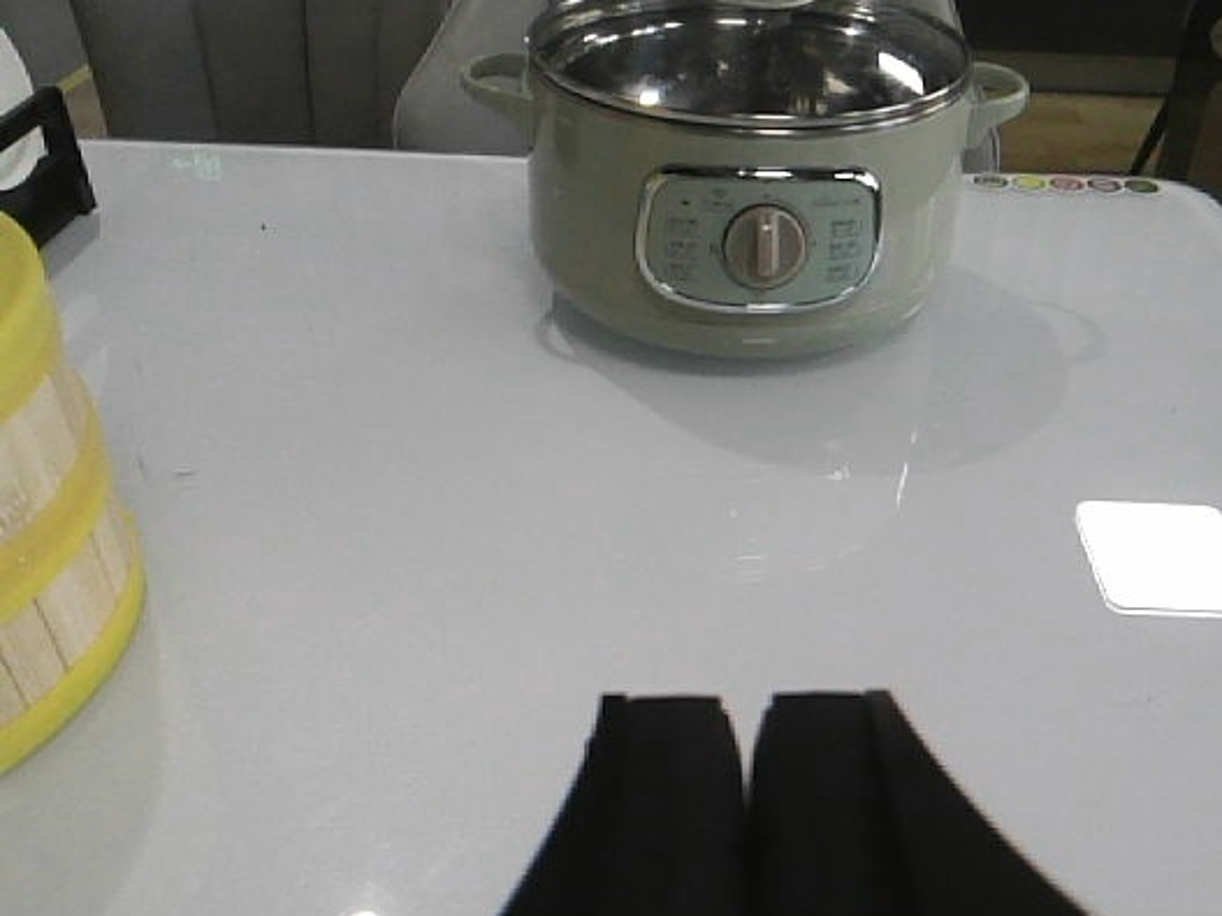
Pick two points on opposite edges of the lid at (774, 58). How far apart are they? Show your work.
Real span ≈ 22.9 cm
Opposite edges: (531, 55), (967, 61)
Span in the image = √((967 - 531)² + (61 - 55)²) = 436 px
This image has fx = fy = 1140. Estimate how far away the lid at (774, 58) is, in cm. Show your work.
Distance from the camera = focal length · real span / span in the image = 1140 · 22.9 / 436 = 59.9 cm
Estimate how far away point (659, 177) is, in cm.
54.3
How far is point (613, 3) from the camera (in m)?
0.619
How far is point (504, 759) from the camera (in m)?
0.403
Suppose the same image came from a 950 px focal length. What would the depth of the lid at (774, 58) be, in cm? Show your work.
Distance from the camera = focal length · real span / span in the image = 950 · 22.9 / 436 = 49.9 cm
